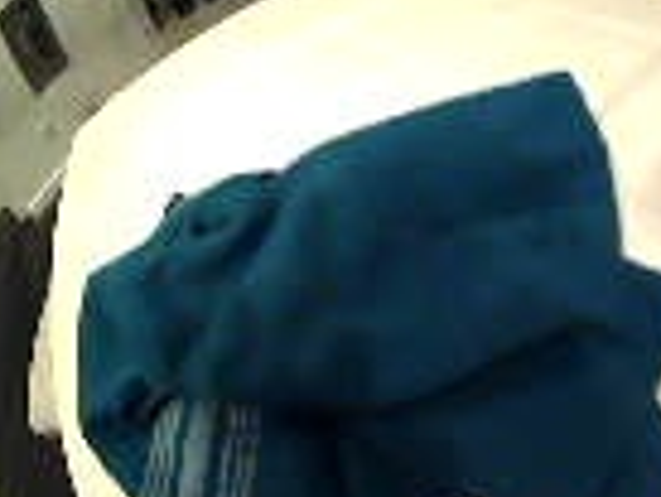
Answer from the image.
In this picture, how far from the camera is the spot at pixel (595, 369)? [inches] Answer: ~5.6 in
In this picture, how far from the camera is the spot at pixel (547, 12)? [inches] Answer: ~12.7 in
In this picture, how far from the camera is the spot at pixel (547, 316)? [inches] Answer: ~6.3 in
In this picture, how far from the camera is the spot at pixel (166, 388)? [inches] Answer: ~8.8 in
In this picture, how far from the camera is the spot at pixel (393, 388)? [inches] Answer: ~6.9 in
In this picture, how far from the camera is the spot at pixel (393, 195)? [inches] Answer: ~8.4 in
